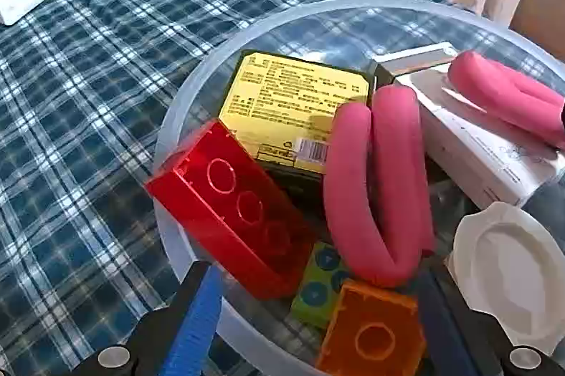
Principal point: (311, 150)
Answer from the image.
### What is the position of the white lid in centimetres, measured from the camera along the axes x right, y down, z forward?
(7.5, 4.7, 15.0)

